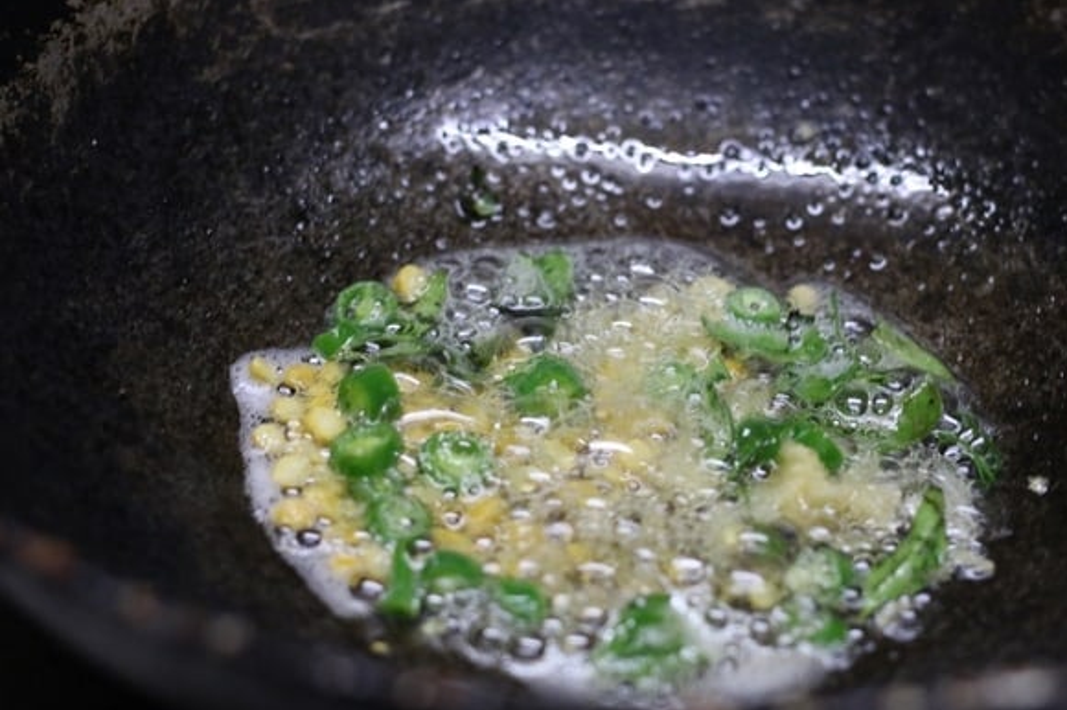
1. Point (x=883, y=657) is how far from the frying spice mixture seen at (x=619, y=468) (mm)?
49
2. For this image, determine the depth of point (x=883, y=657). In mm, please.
334
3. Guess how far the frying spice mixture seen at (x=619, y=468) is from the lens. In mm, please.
359
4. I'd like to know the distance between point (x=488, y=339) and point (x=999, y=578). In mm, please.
88
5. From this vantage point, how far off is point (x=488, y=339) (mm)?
384
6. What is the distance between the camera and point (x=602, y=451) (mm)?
362
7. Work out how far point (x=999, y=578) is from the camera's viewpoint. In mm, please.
346
